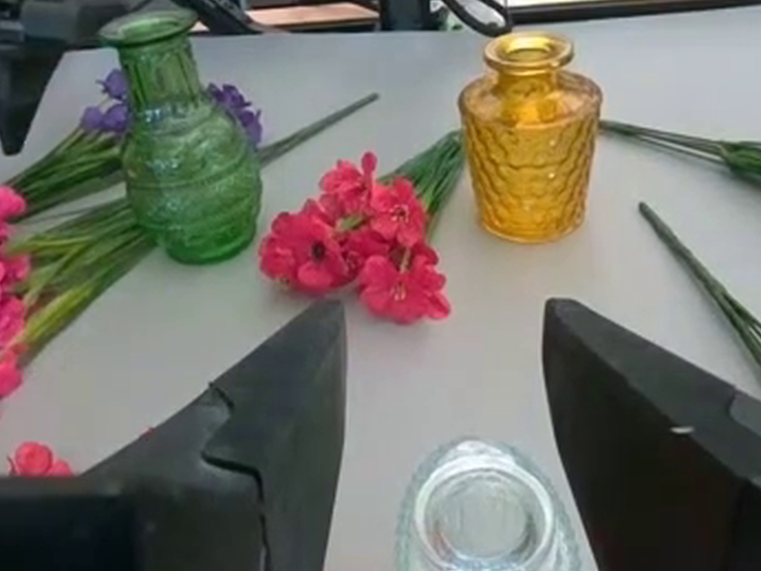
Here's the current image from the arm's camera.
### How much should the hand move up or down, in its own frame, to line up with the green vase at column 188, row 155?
Move the gripper 5 cm down.

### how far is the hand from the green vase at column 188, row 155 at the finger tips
About 29 cm from the green vase at column 188, row 155.

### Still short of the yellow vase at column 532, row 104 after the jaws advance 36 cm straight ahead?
No.

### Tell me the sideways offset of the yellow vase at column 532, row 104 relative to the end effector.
Something like 6 cm right.

